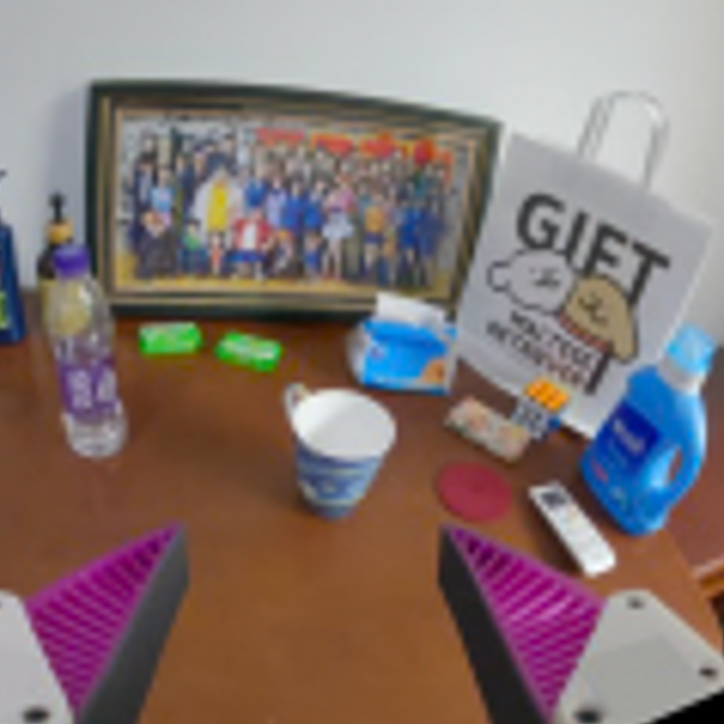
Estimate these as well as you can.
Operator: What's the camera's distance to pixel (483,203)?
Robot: It's 80.2 centimeters away.
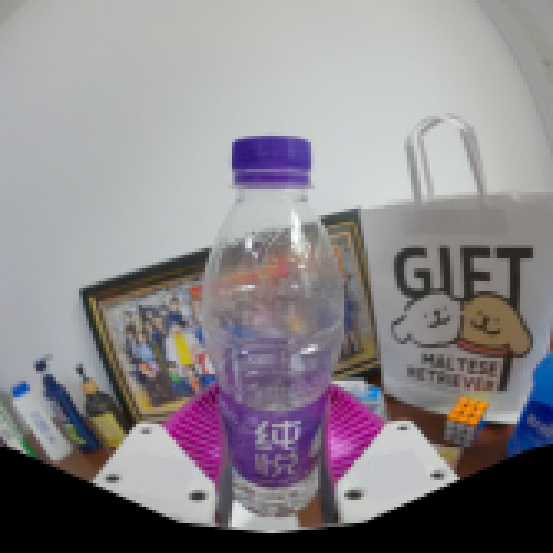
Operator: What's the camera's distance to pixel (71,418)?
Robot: It's 44.0 centimeters away.
